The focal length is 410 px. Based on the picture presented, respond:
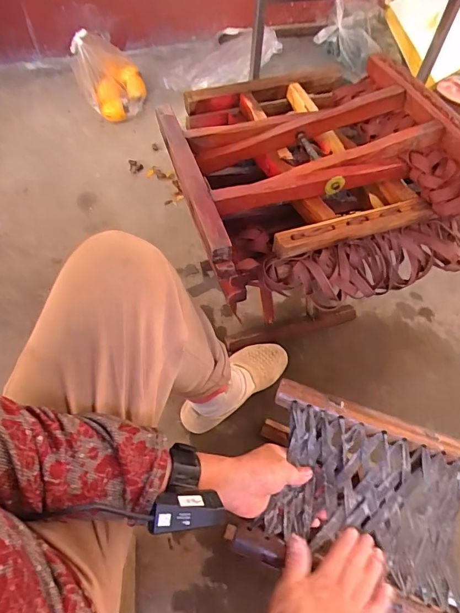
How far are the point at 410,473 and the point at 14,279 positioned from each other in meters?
0.88

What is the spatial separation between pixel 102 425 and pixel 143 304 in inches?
4.90

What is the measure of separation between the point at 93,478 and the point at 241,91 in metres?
0.65

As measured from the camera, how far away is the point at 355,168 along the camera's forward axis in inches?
21.65

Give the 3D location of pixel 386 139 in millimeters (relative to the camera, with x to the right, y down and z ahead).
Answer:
(211, -226, 557)

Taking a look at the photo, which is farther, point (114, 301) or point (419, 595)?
point (419, 595)

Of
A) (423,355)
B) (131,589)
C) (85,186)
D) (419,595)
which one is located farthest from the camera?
(85,186)

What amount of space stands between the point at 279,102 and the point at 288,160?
0.654 ft

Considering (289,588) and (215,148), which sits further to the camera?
(215,148)

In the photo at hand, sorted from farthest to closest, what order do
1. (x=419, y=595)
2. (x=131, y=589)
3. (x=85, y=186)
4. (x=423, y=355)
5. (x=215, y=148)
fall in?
1. (x=85, y=186)
2. (x=423, y=355)
3. (x=131, y=589)
4. (x=215, y=148)
5. (x=419, y=595)

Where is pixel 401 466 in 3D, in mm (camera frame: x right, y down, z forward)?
(215, 201, 519)

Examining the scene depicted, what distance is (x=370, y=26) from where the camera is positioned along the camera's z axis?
1.37 metres

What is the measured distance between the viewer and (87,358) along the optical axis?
1.353 feet

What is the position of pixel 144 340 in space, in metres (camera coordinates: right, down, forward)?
(-0.089, 0.035, 0.429)

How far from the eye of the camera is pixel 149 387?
45.2cm

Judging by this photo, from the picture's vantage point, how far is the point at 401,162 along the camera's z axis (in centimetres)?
56.2

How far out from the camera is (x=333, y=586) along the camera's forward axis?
418 mm

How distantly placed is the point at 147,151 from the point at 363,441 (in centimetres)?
97.5

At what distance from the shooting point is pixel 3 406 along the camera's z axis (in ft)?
1.11

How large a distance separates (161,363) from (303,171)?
0.31 metres

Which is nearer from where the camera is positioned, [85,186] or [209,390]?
[209,390]

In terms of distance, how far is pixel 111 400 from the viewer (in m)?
0.43

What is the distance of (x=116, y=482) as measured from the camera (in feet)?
1.28
